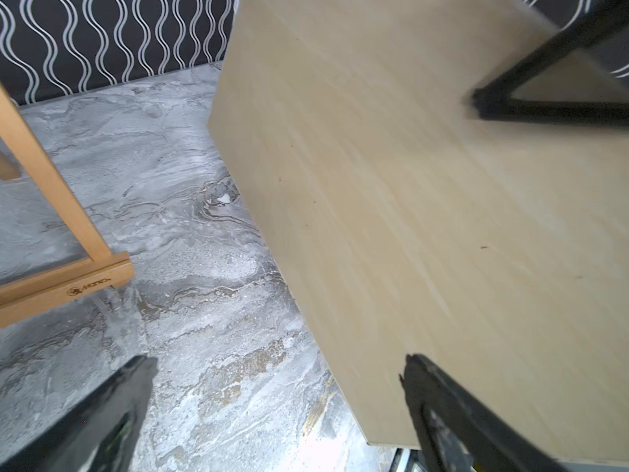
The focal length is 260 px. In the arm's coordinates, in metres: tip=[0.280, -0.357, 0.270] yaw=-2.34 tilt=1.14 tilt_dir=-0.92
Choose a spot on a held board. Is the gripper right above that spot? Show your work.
Held board: at (420, 204)
Going straight down, the gripper lands at: (208, 416)
Offset right in the picture: about 0.107 m
Offset up in the picture: about 0.108 m
Picture right, in the arm's axes = (cos(yaw), sin(yaw)) = (cos(-2.34), sin(-2.34)) = (-0.696, -0.718)
Picture up, in the arm's axes = (-sin(yaw), cos(yaw)) = (0.718, -0.696)
Move = offset right * picture right + offset up * picture up = 0.107 * (-0.696, -0.718) + 0.108 * (0.718, -0.696) = (0.003, -0.152) m
New position = tip + move = (0.280, -0.357) + (0.003, -0.152) = (0.283, -0.509) m
Distance to move = sqrt(0.003^2 + (-0.152)^2) = 0.152 m
Lined up (within 0.02 m)? 0.152 >= 0.02, so no
